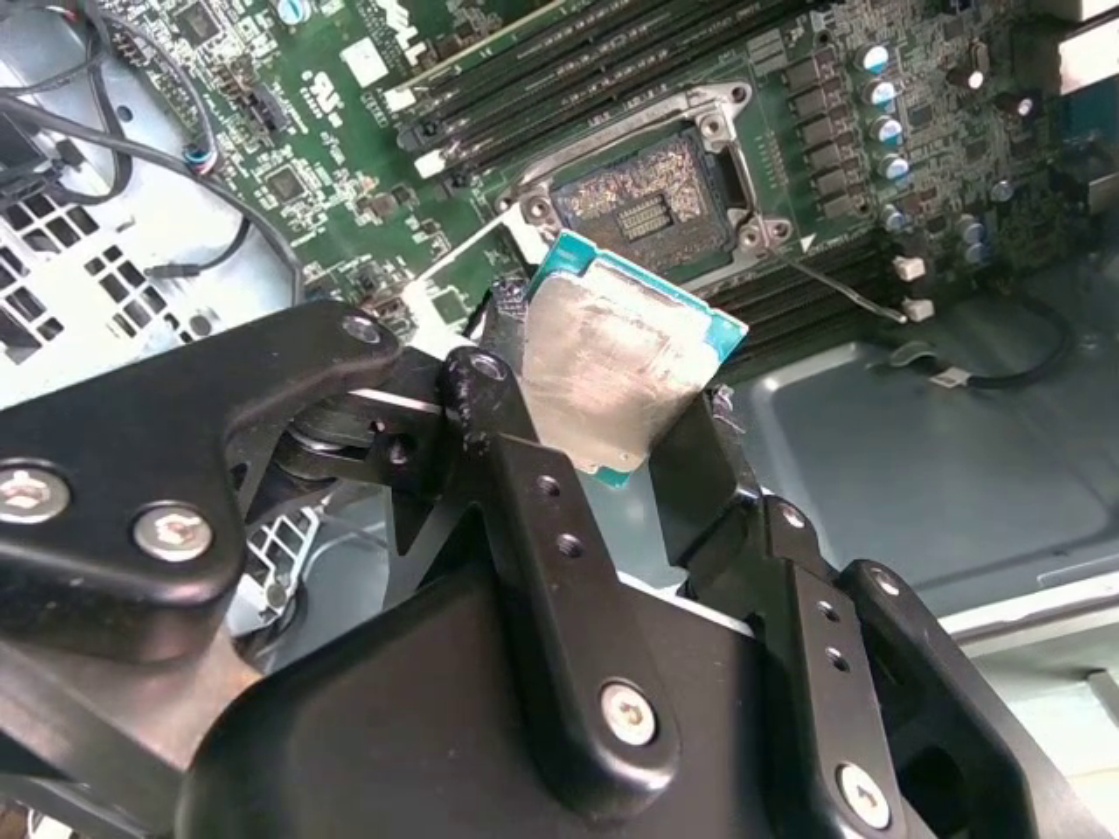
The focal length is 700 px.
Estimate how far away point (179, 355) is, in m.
0.080
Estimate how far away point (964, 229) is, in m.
0.268
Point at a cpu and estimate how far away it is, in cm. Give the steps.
Pixel: (612, 341)
Opposite edges: (525, 321), (682, 407)
Span in the image = sqrt((682 - 525)^2 + (407 - 321)^2) = 179 px
True span ≈ 3.9 cm
Depth = focal length * true span / span in the image = 700 * 3.9 / 179 = 15.3 cm
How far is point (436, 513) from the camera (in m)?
0.100
